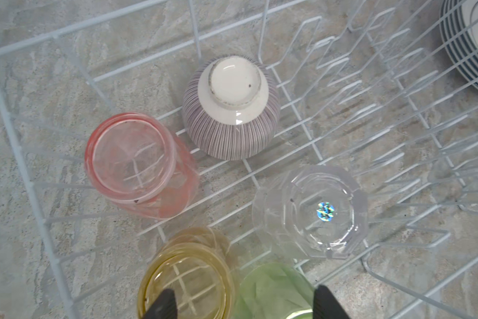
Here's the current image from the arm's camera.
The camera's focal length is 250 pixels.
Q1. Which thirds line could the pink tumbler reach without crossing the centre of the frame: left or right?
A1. Left.

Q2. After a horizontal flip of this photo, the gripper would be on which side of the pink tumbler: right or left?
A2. Left.

